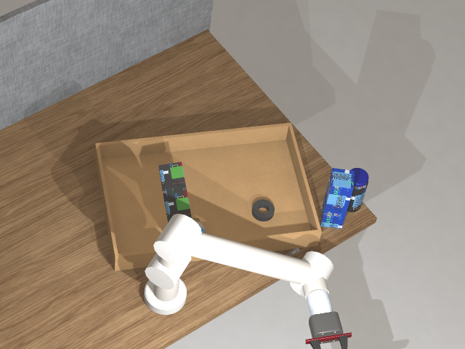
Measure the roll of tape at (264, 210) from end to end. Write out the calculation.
Actual size ≈ 6.4 cm
Edges: (252, 207), (273, 213)
Size in pixels = √((273 − 252)² + (213 − 207)²) = 22 px
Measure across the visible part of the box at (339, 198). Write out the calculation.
Actual size ≈ 7.1 cm
Edges: (325, 195), (349, 201)
Size in pixels = √((349 − 325)² + (201 − 195)²) = 25 px
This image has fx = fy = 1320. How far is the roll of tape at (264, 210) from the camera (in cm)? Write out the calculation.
Distance = focal length × actual size ÷ size in pixels = 1320 × 6.4 ÷ 22 = 384.0 cm
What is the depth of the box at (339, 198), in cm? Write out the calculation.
Distance = focal length × actual size ÷ size in pixels = 1320 × 7.1 ÷ 25 = 374.9 cm
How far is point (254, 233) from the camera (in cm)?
385.6
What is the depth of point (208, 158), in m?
4.00
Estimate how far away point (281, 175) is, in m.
3.98
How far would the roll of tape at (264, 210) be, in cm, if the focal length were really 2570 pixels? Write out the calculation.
Distance = focal length × actual size ÷ size in pixels = 2570 × 6.4 ÷ 22 = 747.6 cm
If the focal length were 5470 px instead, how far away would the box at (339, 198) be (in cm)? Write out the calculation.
Distance = focal length × actual size ÷ size in pixels = 5470 × 7.1 ÷ 25 = 1553.5 cm
